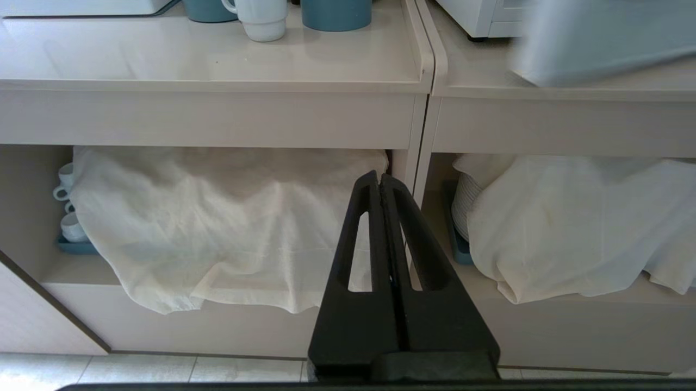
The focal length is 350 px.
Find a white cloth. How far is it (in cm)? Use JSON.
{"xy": [211, 221], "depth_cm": 75.9}
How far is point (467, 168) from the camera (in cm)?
73.4
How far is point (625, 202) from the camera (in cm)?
67.5
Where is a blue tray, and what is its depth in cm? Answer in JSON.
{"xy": [460, 245], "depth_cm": 83.6}
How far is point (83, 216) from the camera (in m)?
0.782
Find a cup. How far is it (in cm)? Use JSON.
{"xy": [73, 232], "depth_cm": 83.3}
